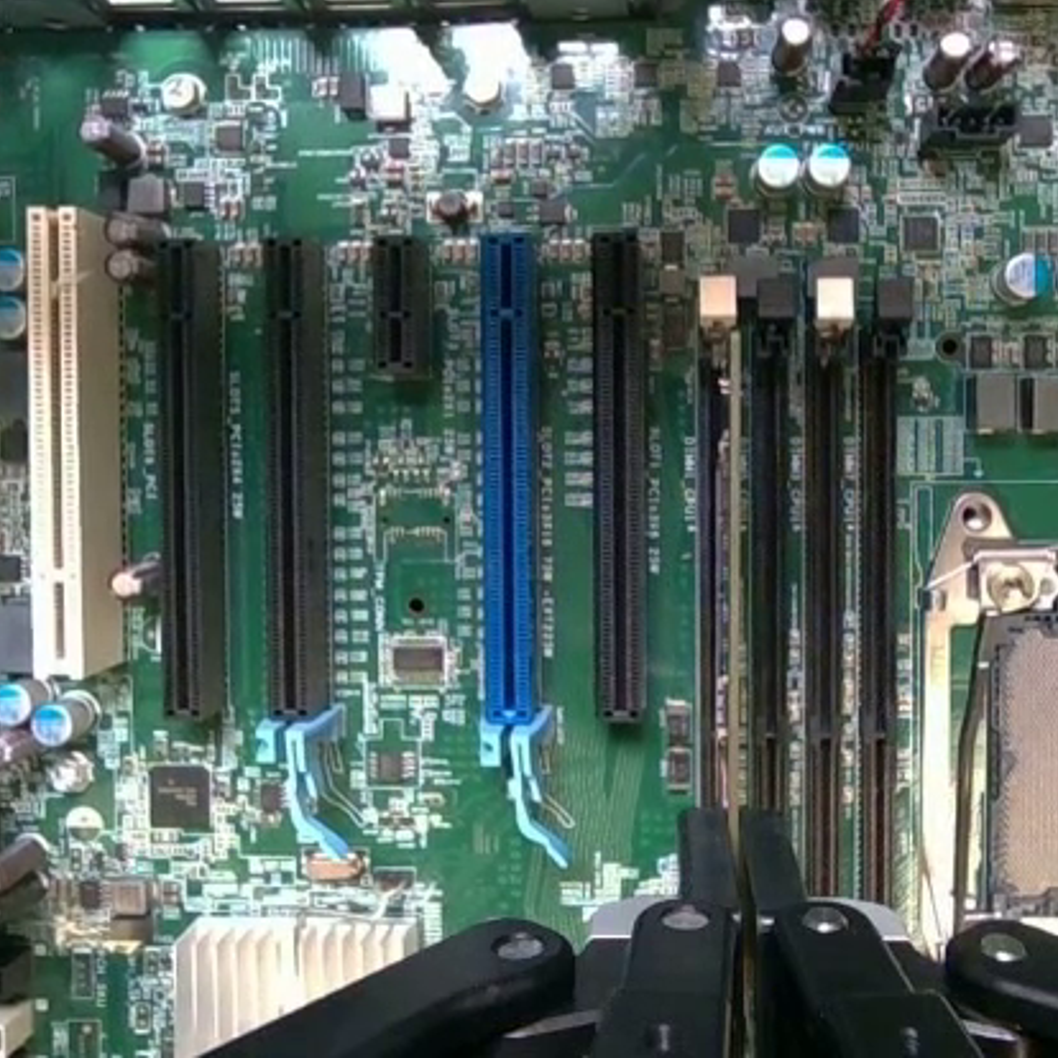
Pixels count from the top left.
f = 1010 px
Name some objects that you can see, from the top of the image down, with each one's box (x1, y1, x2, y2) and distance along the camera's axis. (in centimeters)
1. cylindrical capacitor: [772, 15, 813, 77], 18.1 cm
2. cylindrical capacitor: [923, 31, 974, 92], 17.9 cm
3. cylindrical capacitor: [963, 38, 1022, 92], 18.0 cm
4. cylindrical capacitor: [79, 115, 146, 169], 18.9 cm
5. cylindrical capacitor: [754, 143, 802, 197], 18.4 cm
6. white expansion slot: [26, 207, 125, 680], 18.1 cm
7. black expansion slot: [590, 233, 647, 723], 19.0 cm
8. black expansion slot: [263, 240, 332, 718], 18.9 cm
9. black expansion slot: [156, 243, 230, 721], 19.0 cm
10. cylindrical capacitor: [31, 690, 100, 749], 18.9 cm

